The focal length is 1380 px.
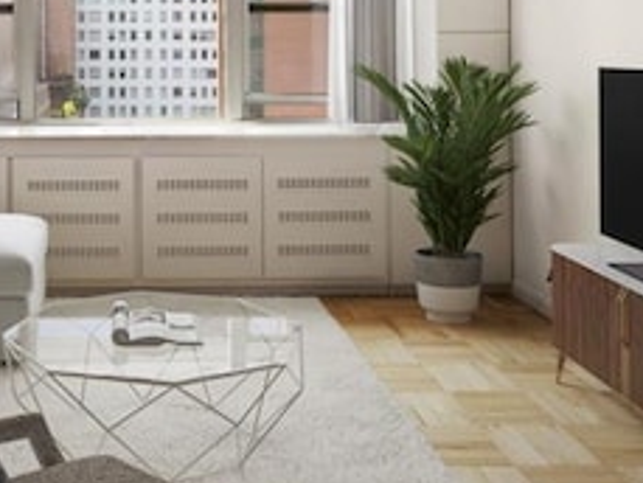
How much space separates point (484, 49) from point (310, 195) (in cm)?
118

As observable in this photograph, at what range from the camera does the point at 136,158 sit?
23.7ft

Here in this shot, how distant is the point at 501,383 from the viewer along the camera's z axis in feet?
18.1

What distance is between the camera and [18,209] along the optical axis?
7122 millimetres

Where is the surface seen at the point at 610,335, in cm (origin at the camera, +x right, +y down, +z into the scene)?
(97, 32, 484)

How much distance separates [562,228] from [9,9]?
332 centimetres

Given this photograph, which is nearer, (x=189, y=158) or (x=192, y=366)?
(x=192, y=366)

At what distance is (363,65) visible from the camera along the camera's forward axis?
7.73 m

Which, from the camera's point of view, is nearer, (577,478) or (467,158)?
(577,478)

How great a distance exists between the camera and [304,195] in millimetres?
7353

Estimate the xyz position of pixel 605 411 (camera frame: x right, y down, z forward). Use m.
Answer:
(1.00, 0.61, 5.12)

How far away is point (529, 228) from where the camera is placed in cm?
720

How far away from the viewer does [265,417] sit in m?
4.82

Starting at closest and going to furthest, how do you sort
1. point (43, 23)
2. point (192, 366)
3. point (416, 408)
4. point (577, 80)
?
1. point (192, 366)
2. point (416, 408)
3. point (577, 80)
4. point (43, 23)

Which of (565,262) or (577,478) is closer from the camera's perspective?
(577,478)

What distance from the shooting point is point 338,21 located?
7.77m

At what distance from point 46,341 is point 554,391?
210 cm

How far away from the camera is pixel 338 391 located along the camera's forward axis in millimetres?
5252

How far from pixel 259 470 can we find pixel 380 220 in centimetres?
337

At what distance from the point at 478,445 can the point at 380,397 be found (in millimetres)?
643

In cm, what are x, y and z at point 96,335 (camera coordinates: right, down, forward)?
(-72, 30, 441)

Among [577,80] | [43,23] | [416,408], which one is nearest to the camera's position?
[416,408]

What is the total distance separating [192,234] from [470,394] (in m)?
2.41
